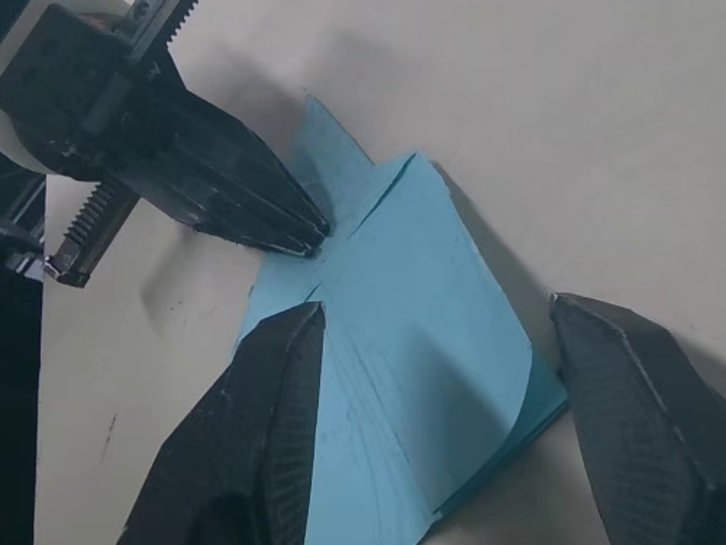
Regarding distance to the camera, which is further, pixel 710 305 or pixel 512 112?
pixel 512 112

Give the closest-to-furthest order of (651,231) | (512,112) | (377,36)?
(651,231)
(512,112)
(377,36)

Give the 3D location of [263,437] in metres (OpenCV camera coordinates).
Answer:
(-0.011, 0.018, 0.064)

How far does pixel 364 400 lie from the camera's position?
0.407 feet

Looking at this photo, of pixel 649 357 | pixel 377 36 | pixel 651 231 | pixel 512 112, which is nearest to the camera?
pixel 649 357

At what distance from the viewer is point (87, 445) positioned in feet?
0.650

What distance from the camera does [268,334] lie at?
0.266ft

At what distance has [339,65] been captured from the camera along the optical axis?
19.6cm

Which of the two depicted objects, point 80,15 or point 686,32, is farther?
point 80,15

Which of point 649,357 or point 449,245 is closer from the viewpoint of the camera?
point 649,357

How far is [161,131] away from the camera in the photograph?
0.533 feet

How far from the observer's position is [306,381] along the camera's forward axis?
84 mm

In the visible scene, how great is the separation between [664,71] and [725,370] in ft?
0.209

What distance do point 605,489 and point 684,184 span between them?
57 millimetres

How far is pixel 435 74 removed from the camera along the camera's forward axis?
0.527 ft

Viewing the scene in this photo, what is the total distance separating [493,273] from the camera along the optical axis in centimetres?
11.6

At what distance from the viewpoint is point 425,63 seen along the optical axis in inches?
6.54

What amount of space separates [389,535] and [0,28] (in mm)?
167

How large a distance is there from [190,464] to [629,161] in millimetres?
96

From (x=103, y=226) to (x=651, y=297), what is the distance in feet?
0.534

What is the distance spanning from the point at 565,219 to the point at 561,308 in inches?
0.94

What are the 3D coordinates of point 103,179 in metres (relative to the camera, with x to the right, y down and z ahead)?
(-0.082, -0.030, 0.183)

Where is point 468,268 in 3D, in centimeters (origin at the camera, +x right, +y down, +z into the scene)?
(2.2, -0.1, 11.9)
